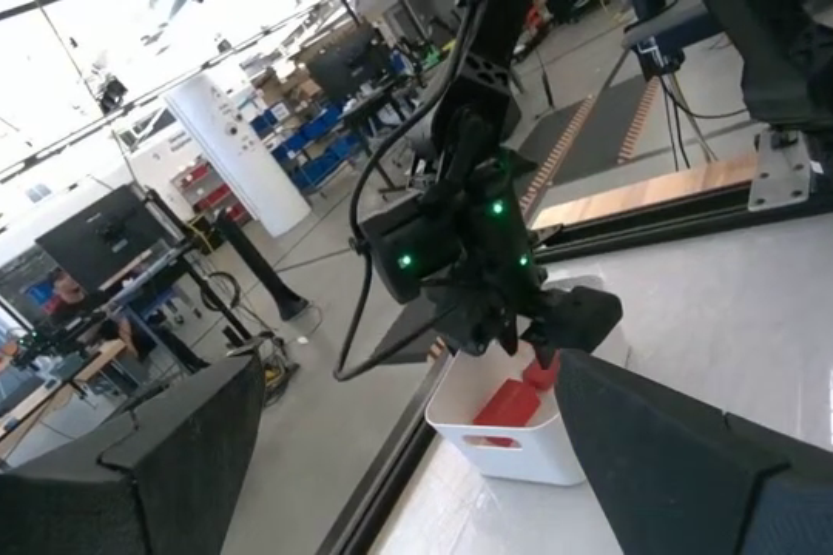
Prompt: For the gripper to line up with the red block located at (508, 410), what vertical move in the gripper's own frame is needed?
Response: 22.9 cm down

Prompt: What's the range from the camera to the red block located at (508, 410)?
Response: ~48.7 cm

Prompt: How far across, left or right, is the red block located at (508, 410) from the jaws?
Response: 12.7 cm right

